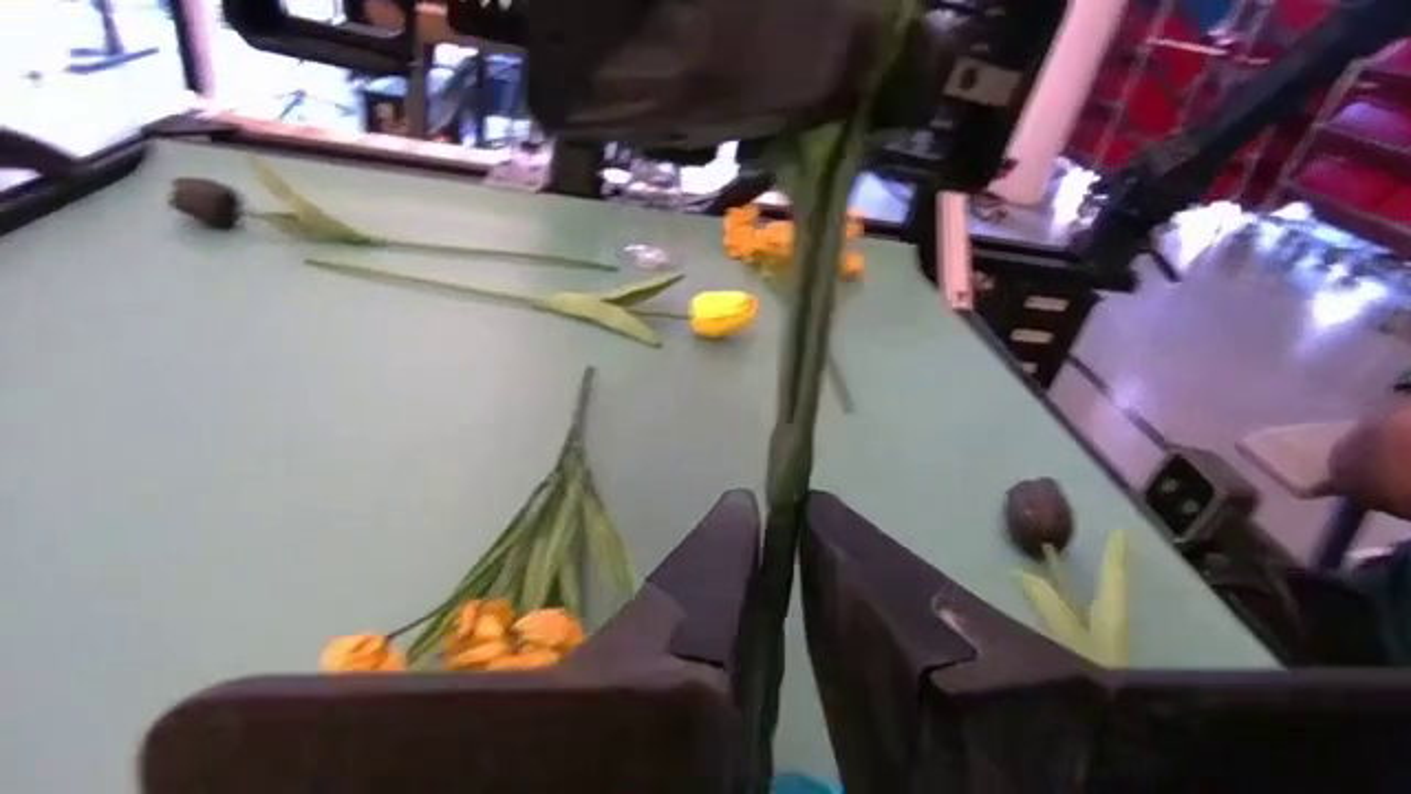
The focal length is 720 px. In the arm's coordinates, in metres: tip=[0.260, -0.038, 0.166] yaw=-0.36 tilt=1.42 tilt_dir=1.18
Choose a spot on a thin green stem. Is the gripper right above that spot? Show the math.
Thin green stem: pixel (796, 398)
Going straight down, the gripper lands at: (778, 528)
Gap right in the picture: about -0.002 m
Gap up in the picture: about 0.005 m
Picture right, in the arm's axes = (cos(yaw), sin(yaw)) = (cos(-0.36), sin(-0.36)) = (0.936, -0.352)
Picture up, in the arm's axes = (-sin(yaw), cos(yaw)) = (0.352, 0.936)
Move = gap right * picture right + gap up * picture up = -0.002 * (0.936, -0.352) + 0.005 * (0.352, 0.936) = (0.000, 0.005) m
Goal = tip + move = (0.260, -0.038) + (0.000, 0.005) = (0.260, -0.033) m
Length of the move = sqrt(0.000^2 + 0.005^2) = 0.005 m
Lined up (within 0.02 m)? 0.005 < 0.02, so yes
